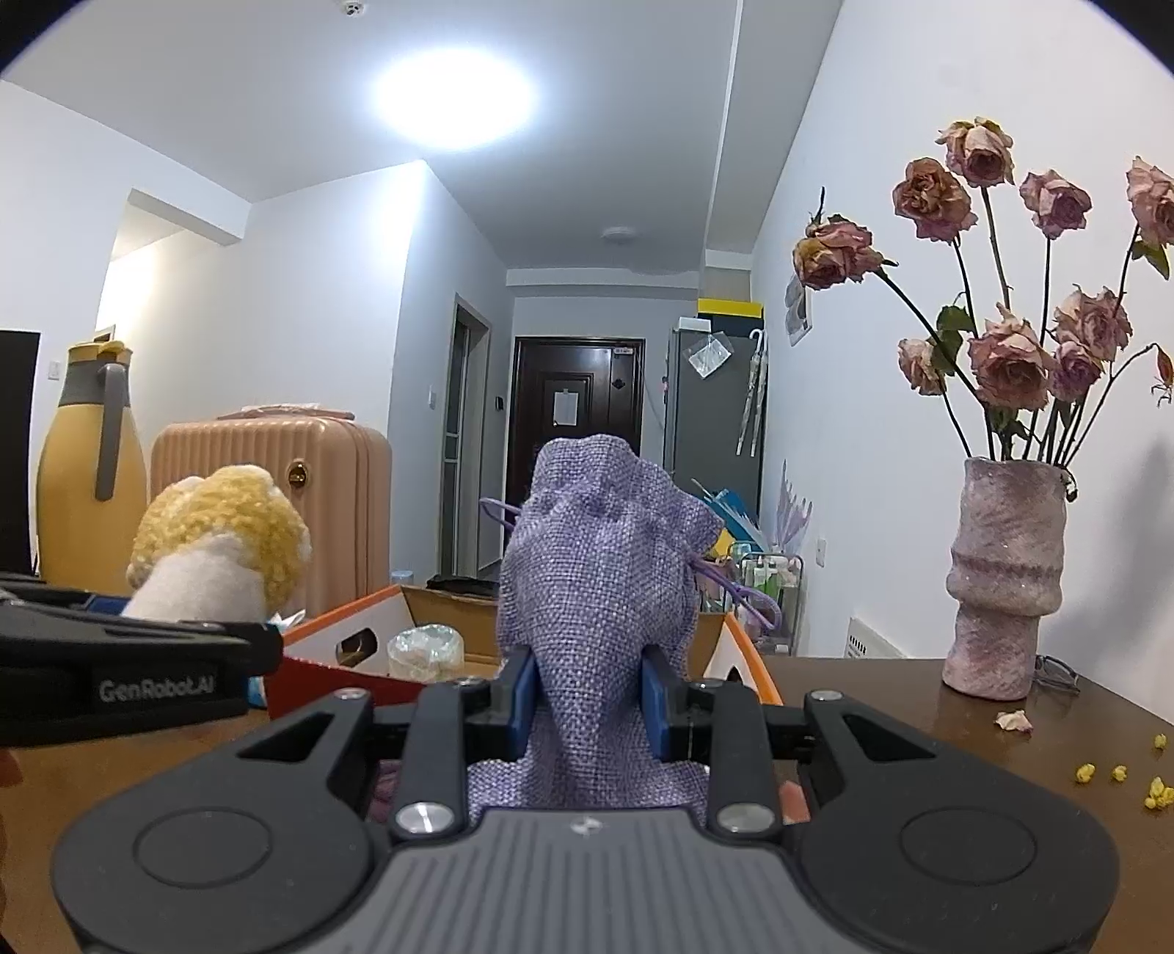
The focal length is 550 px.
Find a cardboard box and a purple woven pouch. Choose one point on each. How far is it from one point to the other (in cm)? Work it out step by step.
Cardboard box: at (336, 650), depth ≈ 39.2 cm
Purple woven pouch: at (596, 577), depth ≈ 15.1 cm
Difference in the image plane ≈ 21.7 cm
Depth difference = 39.2 − 15.1 = 24.1 cm
Total distance = √(difference in the image plane² + depth difference²) = √(21.7² + 24.1²) = 32.4 cm
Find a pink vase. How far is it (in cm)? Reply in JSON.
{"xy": [1009, 548], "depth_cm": 40.5}
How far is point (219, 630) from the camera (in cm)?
12.8
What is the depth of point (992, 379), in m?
0.314
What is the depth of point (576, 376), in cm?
472.5
